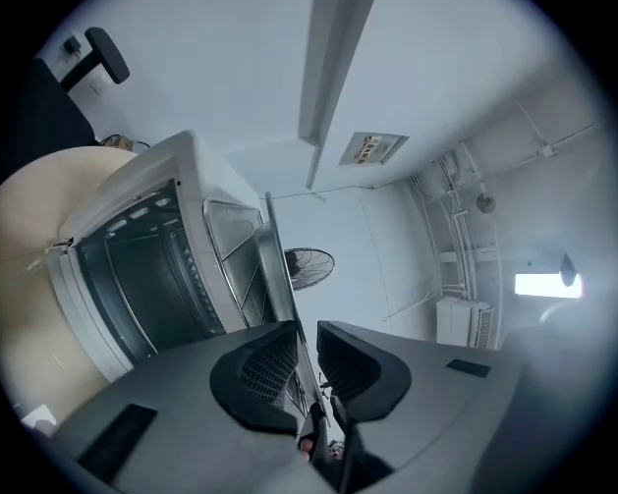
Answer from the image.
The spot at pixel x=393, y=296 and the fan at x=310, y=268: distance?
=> approximately 1.3 m
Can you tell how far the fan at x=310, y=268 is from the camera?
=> approximately 1.3 m
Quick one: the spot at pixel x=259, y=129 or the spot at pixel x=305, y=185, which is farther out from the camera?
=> the spot at pixel x=305, y=185
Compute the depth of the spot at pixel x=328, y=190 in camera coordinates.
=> approximately 1.8 m
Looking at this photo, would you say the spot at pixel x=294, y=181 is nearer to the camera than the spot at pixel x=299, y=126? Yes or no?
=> no
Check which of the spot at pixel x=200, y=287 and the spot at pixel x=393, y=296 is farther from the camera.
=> the spot at pixel x=393, y=296
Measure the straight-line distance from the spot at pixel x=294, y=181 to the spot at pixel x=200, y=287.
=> approximately 1.4 m
